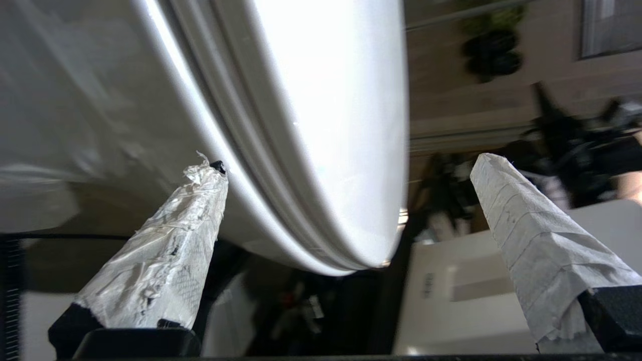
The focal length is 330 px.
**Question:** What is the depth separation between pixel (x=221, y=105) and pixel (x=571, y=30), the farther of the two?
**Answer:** 1210 millimeters

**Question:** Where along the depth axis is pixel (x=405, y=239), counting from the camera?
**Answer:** 514 millimeters

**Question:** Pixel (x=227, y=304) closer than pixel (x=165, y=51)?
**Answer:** no

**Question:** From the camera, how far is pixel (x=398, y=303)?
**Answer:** 411 millimeters

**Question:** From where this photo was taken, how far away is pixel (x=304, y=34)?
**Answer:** 157 millimeters

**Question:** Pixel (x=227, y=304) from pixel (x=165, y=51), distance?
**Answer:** 339 millimeters

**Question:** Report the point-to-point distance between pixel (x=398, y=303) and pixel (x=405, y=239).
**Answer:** 126 millimeters

